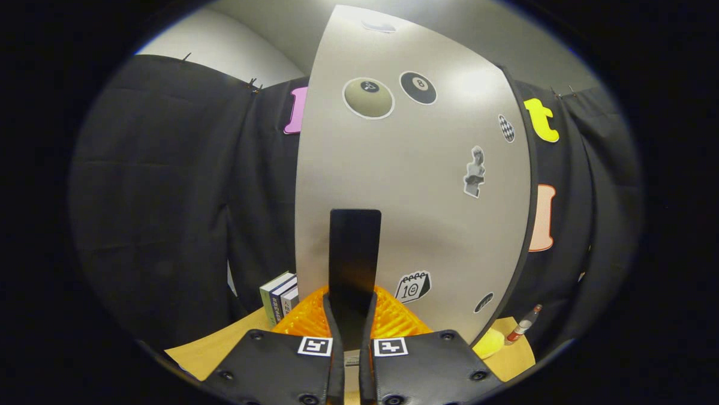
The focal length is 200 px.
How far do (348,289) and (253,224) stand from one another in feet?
2.52

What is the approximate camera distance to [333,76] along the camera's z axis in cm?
12.7

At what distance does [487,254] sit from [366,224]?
16.4 centimetres

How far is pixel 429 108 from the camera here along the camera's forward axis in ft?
0.48

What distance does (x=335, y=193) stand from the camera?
0.436 feet

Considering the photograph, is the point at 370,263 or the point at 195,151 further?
the point at 195,151

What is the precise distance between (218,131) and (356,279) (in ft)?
3.24

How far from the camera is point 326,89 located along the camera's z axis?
0.13m

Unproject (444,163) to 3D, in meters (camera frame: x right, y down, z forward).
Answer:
(0.072, -0.038, 0.154)

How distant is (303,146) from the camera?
12.7cm

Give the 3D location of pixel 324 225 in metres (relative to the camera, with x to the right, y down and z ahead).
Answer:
(-0.024, 0.018, 0.131)

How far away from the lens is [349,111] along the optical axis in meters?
0.13

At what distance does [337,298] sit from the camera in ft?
0.36

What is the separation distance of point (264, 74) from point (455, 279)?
71.73 inches

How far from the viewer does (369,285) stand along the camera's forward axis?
114mm

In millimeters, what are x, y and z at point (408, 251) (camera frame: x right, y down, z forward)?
(40, 46, 153)

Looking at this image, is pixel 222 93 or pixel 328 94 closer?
pixel 328 94

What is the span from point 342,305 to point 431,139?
0.521ft

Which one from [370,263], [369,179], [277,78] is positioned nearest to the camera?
[370,263]

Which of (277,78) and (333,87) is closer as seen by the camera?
(333,87)

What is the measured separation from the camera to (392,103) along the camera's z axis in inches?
5.45

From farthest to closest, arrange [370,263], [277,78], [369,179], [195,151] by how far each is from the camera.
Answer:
[277,78]
[195,151]
[369,179]
[370,263]

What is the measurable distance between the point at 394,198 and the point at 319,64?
14.7cm
